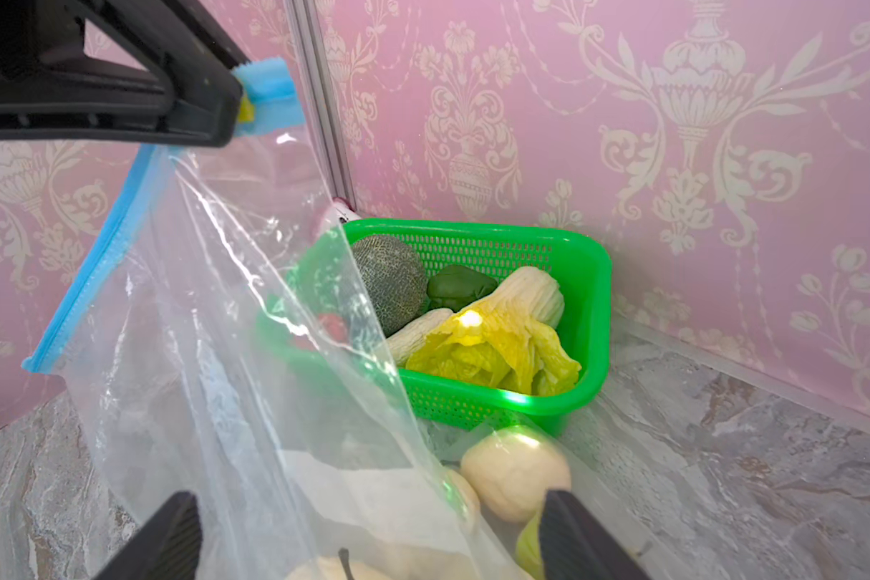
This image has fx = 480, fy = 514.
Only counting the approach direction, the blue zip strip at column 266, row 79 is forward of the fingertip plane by 5 cm.
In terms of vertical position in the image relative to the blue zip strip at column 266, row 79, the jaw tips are further down.
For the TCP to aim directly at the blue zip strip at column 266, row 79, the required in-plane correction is 2 cm to the left and 7 cm up.
